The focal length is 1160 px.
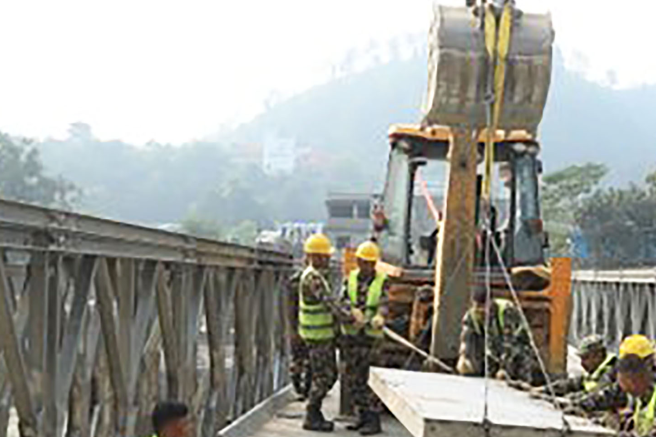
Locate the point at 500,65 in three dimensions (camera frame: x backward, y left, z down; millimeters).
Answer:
(-8627, -1283, -1143)

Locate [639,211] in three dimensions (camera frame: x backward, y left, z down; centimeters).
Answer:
(-4582, -1258, -34)

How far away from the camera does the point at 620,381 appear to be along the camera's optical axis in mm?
6834

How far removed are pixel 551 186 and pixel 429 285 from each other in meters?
47.0

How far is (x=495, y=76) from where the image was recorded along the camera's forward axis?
8.63 m

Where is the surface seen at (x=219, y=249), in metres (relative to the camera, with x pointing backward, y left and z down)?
(-9.64, 0.86, 0.26)

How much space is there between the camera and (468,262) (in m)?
9.25

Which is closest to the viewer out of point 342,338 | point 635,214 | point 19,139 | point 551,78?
point 551,78

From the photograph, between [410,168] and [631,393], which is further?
[410,168]

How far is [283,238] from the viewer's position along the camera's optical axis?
38.9 metres

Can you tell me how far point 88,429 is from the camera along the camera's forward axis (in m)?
6.71

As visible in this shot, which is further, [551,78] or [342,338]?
[342,338]

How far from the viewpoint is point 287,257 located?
13146mm

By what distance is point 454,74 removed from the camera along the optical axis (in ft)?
28.3

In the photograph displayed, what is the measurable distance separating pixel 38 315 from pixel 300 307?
445 centimetres

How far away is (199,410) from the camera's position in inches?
390

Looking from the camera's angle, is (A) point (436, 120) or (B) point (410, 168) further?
(B) point (410, 168)

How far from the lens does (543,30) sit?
866cm

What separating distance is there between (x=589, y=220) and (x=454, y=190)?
3889 cm

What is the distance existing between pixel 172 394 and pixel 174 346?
410mm

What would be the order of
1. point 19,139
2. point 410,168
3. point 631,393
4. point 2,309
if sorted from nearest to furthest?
point 2,309 < point 631,393 < point 410,168 < point 19,139

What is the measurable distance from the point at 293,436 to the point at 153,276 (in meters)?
2.31

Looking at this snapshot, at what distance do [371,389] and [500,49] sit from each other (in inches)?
113
